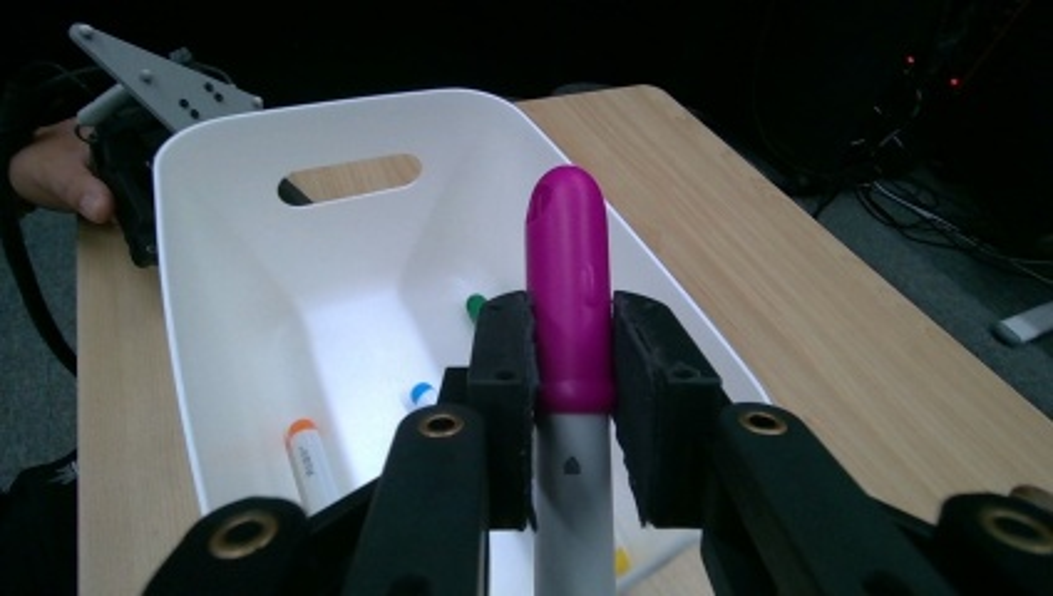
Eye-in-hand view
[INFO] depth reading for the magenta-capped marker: 10cm.
